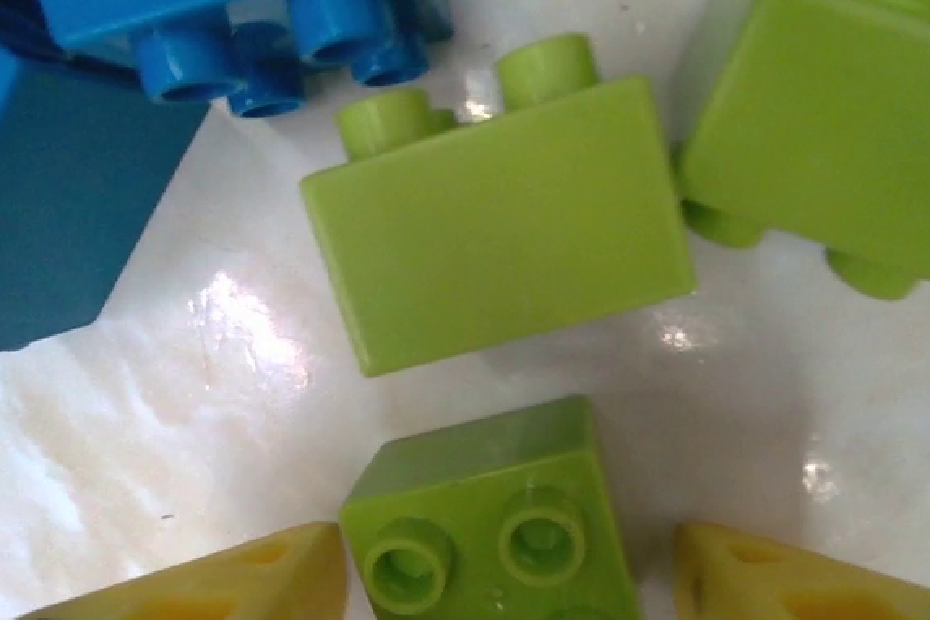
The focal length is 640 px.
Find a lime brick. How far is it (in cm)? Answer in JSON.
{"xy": [479, 529], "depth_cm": 7.4}
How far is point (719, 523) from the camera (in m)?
0.092
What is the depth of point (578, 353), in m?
0.089
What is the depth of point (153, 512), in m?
0.100
